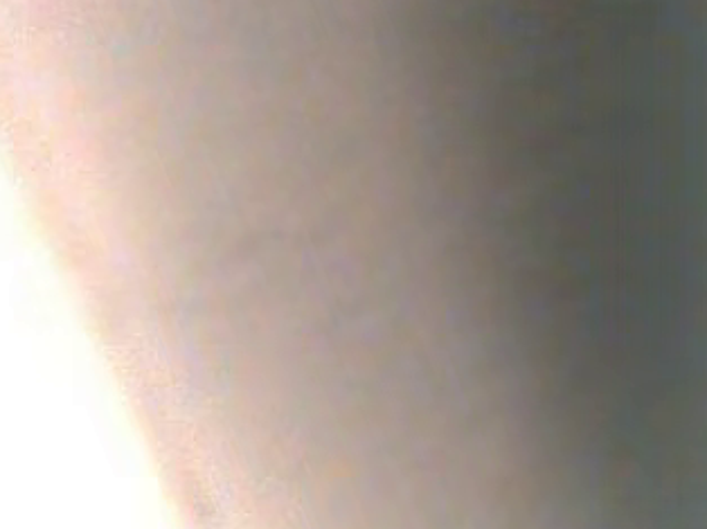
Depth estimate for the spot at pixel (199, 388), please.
0.055 metres
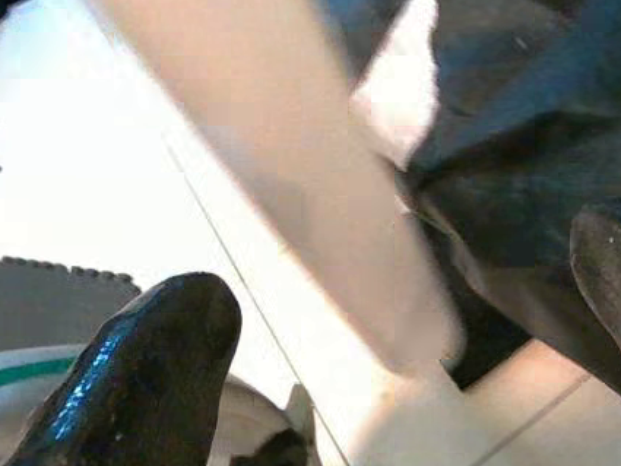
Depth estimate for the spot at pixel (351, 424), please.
0.824 metres
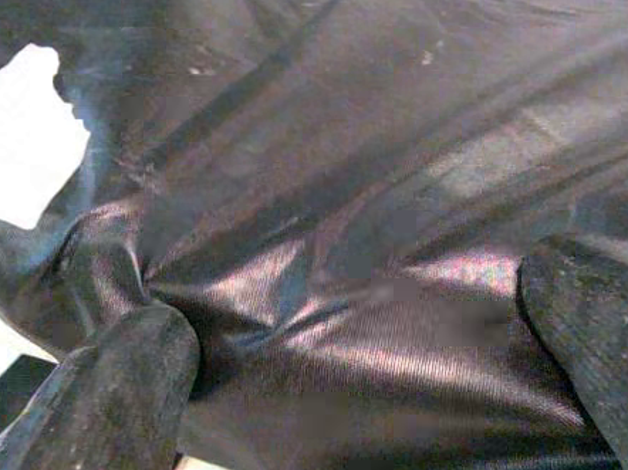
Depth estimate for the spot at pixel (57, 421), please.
0.064 metres
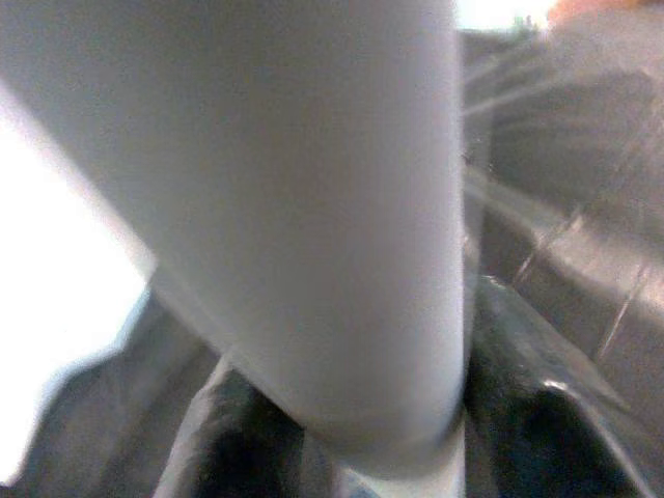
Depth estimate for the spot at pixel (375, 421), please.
0.064 metres
